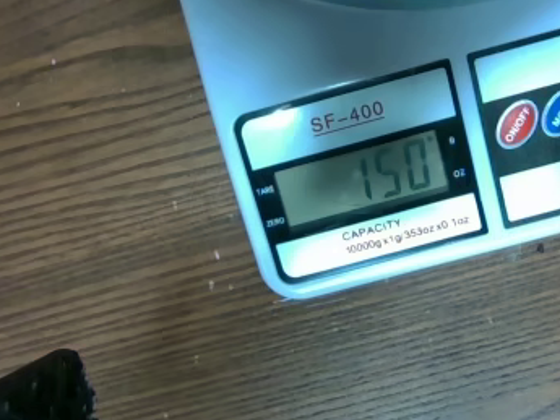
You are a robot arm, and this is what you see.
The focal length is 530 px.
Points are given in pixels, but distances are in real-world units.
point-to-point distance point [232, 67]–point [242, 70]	0.003 m
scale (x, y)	[478, 146]
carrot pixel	not in this picture
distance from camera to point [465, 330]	0.180 m
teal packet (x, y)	not visible
